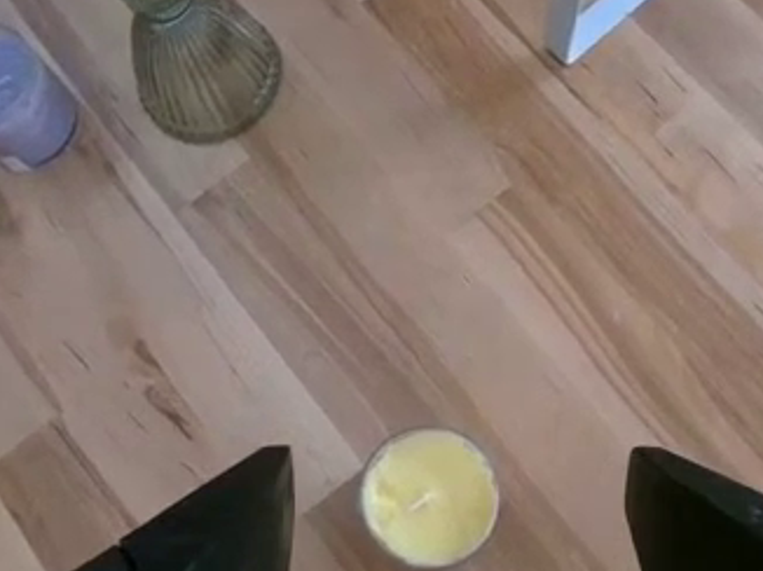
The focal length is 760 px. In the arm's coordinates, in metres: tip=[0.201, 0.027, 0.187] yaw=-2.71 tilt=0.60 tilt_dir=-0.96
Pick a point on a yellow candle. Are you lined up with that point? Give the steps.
Yellow candle: pixel (427, 476)
Spot straight below the gripper: (491, 503)
Offset right in the picture ≈ -0.023 m
Offset up in the picture ≈ 0.010 m
Picture right, in the arm's axes = (cos(yaw), sin(yaw)) = (cos(-2.71), sin(-2.71)) = (-0.908, -0.418)
Picture up, in the arm's axes = (-sin(yaw), cos(yaw)) = (0.418, -0.908)
Move = offset right × picture right + offset up × picture up = -0.023 × (-0.908, -0.418) + 0.010 × (0.418, -0.908) = (0.025, 0.001) m
Goal = tip + move = (0.201, 0.027) + (0.025, 0.001) = (0.226, 0.028) m
Distance to move = √(0.025² + 0.001²) = 0.025 m
Lined up (within 0.02 m)? 0.025 ≥ 0.02, so no
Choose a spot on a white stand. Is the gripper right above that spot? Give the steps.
White stand: pixel (583, 36)
Spot straight below the gripper: (491, 503)
Offset right in the picture ≈ 0.046 m
Offset up in the picture ≈ 0.211 m
Picture right, in the arm's axes = (cos(yaw), sin(yaw)) = (cos(-2.71), sin(-2.71)) = (-0.908, -0.418)
Picture up, in the arm's axes = (-sin(yaw), cos(yaw)) = (0.418, -0.908)
Move = offset right × picture right + offset up × picture up = 0.046 × (-0.908, -0.418) + 0.211 × (0.418, -0.908) = (0.046, -0.211) m
Goal = tip + move = (0.201, 0.027) + (0.046, -0.211) = (0.247, -0.184) m
Distance to move = √(0.046² + (-0.211)²) = 0.216 m
Lined up (within 0.02 m)? 0.216 ≥ 0.02, so no
